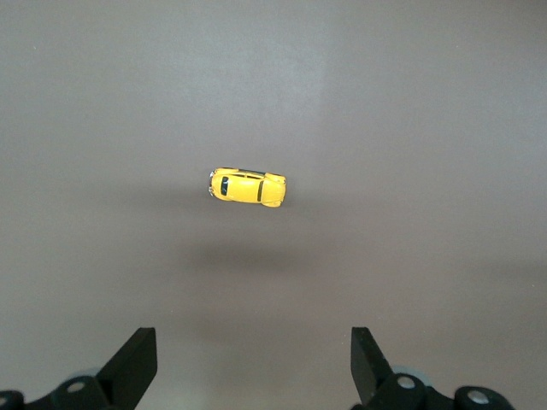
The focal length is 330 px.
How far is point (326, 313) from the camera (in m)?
0.549
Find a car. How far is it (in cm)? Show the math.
Pixel: (246, 187)
Edge pixels: (210, 181), (285, 192)
Apparent span = sqrt((285 - 210)^2 + (192 - 181)^2) = 76 px
Real span ≈ 10.7 cm
Distance = focal length * real span / apparent span = 330 * 10.7 / 76 = 46.5 cm
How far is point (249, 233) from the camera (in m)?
0.509
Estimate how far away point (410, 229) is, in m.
0.528
